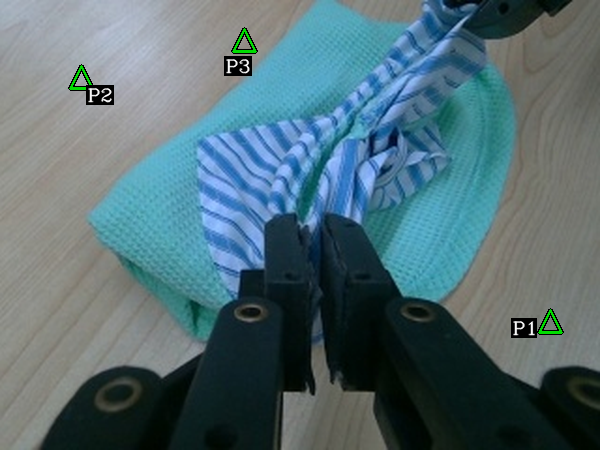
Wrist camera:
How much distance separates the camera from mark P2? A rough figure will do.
214 millimeters.

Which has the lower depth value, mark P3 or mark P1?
Mark P1.

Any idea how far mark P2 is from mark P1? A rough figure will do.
249 millimeters.

